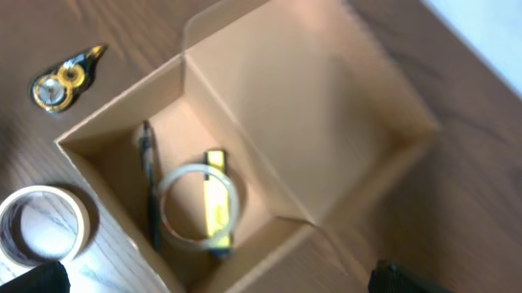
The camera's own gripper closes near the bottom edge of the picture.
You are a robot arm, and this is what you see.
Operator: Do you need to move left to be aligned with the white tape roll at (17, 259)?
Robot: yes
Operator: how far in front of the tool tip is the white tape roll at (17, 259), along the approach
Use centimetres.
Robot: 17.9 centimeters
Operator: Check whether the end effector's approach axis comes within 4 centimeters of the yellow highlighter at (215, 191).
Robot: no
